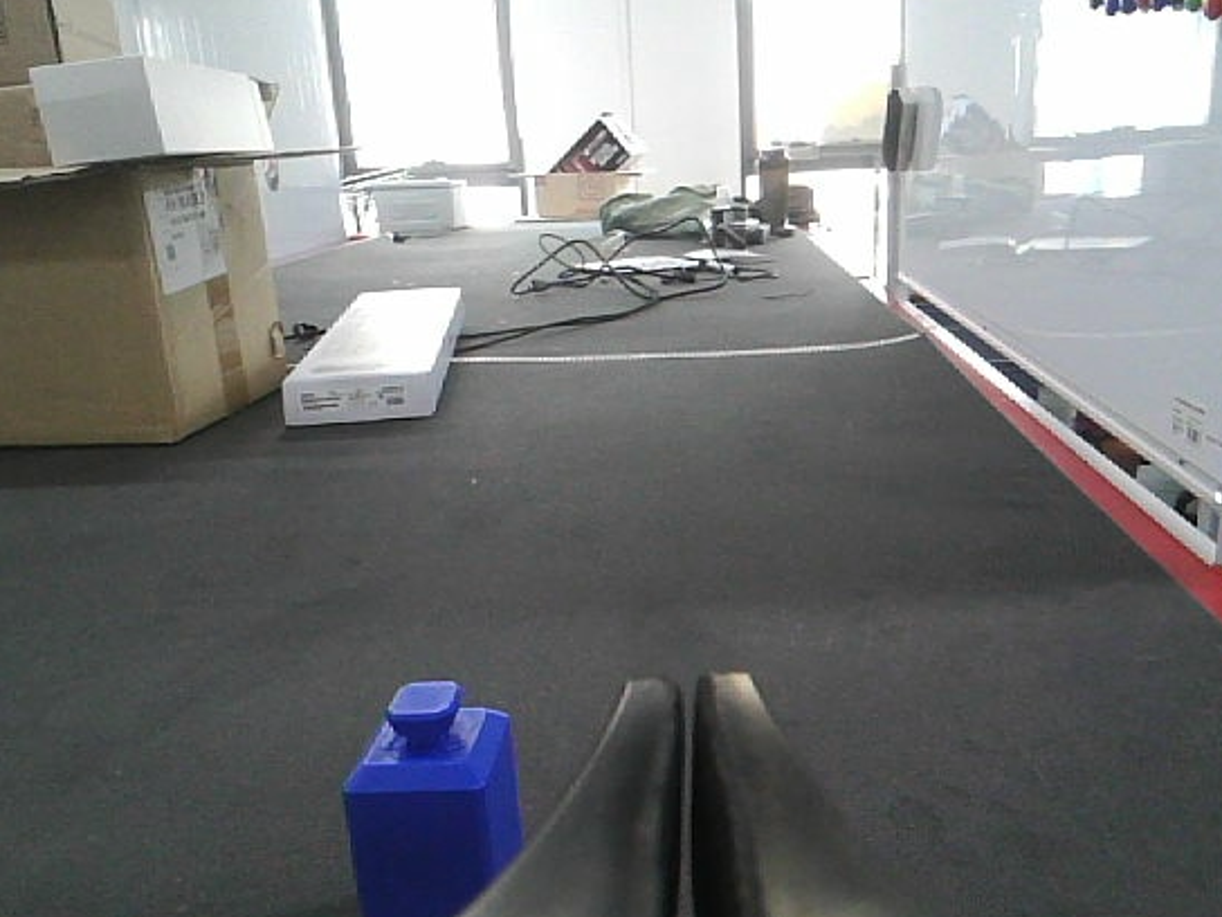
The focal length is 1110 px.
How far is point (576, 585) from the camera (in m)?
0.668
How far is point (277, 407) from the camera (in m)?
1.141
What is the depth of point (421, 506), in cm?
82.3
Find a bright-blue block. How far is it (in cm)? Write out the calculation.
Pixel: (434, 805)
Opposite edges: (351, 833), (518, 810)
Size in pixels = sqrt((518 - 351)^2 + (833 - 810)^2) = 169 px
True size: about 5.5 cm
Depth = focal length * true size / size in pixels = 1110 * 5.5 / 169 = 36.1 cm
